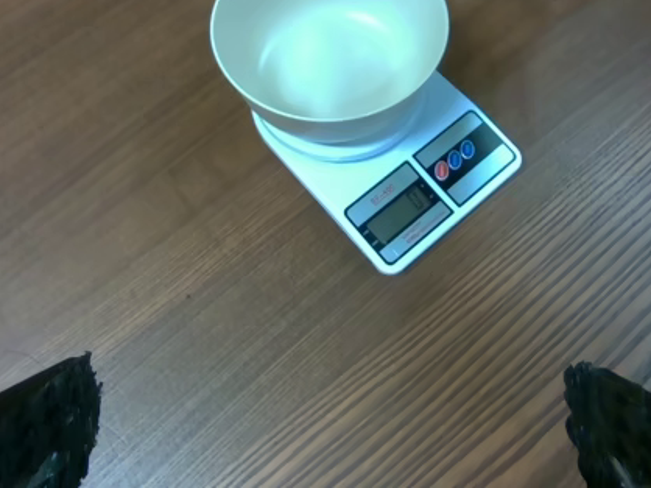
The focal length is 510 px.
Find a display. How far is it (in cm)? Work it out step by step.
Pixel: (410, 205)
Endpoints: (375, 234), (422, 194)
Span in pixels = √((422 − 375)² + (234 − 194)²) = 62 px
Actual span ≈ 4.9 cm
Distance = focal length × actual span ÷ span in pixels = 510 × 4.9 ÷ 62 = 40.3 cm
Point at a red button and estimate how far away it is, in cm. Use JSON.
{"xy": [441, 169], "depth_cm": 40.1}
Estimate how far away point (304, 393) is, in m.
0.36
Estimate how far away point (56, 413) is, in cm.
8.2
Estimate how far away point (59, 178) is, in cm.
42.7
